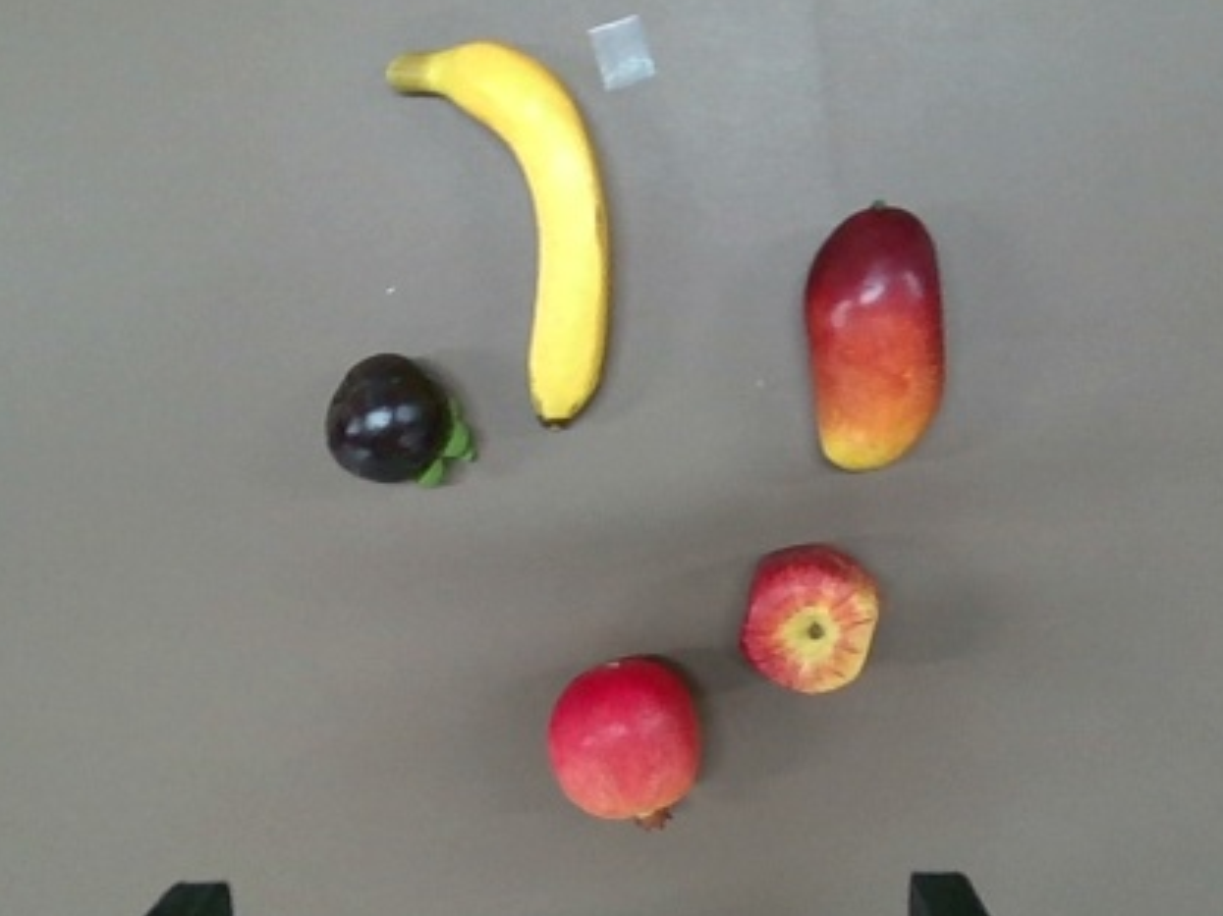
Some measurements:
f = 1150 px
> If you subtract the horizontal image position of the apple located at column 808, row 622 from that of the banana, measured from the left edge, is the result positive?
No
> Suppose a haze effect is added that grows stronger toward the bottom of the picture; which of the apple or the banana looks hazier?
The apple
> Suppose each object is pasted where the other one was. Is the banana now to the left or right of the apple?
Right
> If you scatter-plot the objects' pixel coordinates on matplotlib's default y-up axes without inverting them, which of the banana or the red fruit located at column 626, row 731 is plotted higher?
The red fruit
